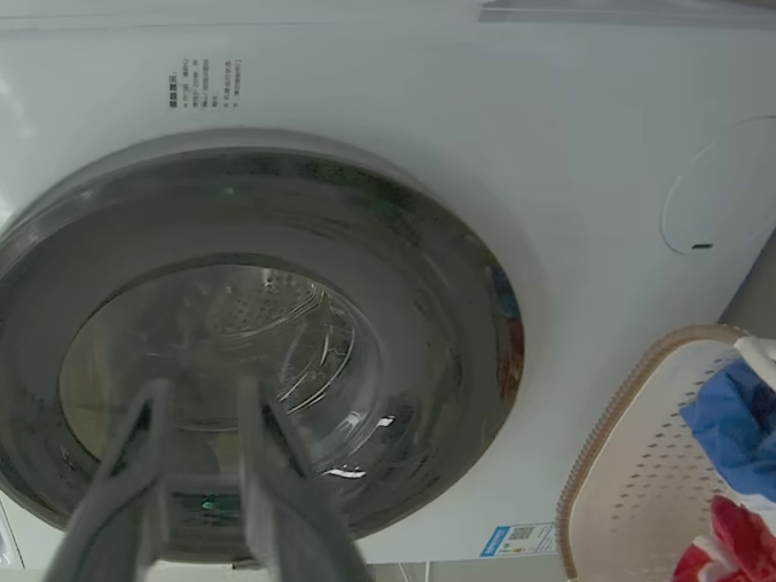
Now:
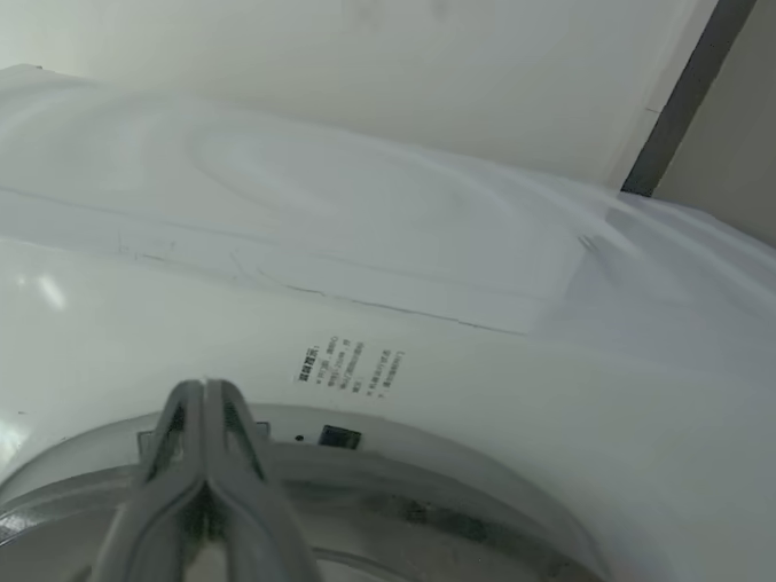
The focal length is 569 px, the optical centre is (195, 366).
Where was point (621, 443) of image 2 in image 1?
[433, 104]
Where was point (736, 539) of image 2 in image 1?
[556, 174]
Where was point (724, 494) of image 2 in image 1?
[531, 132]
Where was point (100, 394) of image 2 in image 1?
[27, 168]
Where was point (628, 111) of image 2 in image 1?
out of view
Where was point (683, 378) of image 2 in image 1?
[459, 30]
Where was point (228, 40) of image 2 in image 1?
out of view
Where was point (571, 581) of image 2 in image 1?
[401, 204]
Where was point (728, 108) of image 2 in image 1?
out of view
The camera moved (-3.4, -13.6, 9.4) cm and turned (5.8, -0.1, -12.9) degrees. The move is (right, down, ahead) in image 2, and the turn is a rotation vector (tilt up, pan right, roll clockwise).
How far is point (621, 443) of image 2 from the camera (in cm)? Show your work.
In image 1: (433, 104)
Lens distortion: too large to triangulate
Depth ≈ 29.1 cm
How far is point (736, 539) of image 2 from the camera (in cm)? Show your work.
In image 1: (556, 174)
Lens distortion: too large to triangulate
Depth ≈ 31.7 cm
